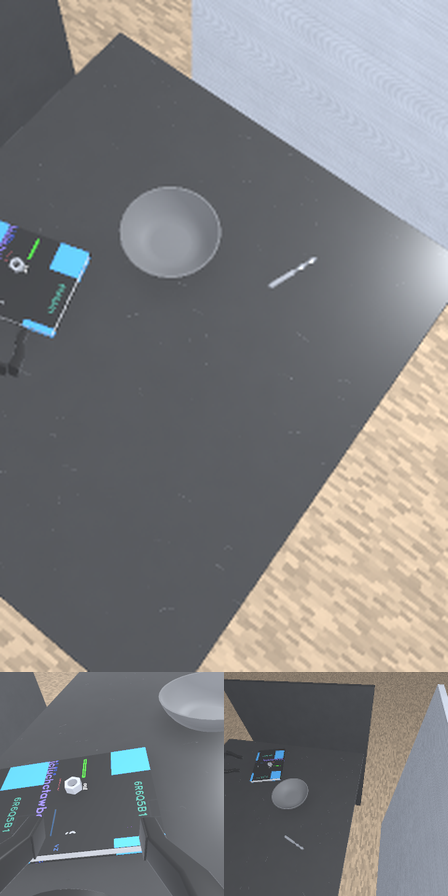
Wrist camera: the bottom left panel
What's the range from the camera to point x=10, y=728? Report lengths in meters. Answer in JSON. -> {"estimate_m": 0.623}
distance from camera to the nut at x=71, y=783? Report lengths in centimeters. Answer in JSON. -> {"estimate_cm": 27.5}
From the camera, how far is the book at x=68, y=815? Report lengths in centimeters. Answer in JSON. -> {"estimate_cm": 24.5}
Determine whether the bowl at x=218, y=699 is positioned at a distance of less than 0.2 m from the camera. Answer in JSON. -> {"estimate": false}
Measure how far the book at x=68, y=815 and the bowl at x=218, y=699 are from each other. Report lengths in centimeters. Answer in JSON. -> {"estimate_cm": 31.9}
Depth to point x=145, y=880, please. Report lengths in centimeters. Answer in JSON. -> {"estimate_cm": 19.9}
